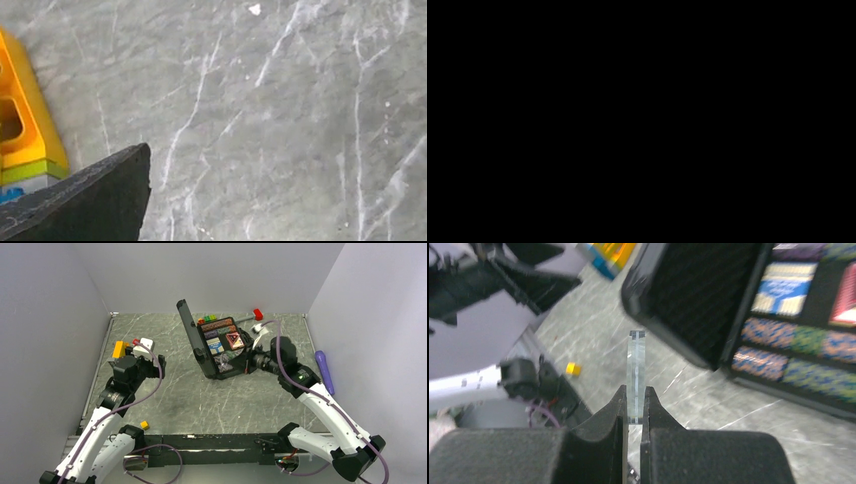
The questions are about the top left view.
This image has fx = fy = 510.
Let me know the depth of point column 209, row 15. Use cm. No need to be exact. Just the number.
43
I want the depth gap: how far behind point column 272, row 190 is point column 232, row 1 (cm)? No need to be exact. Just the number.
6
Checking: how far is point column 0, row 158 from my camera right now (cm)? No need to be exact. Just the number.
39
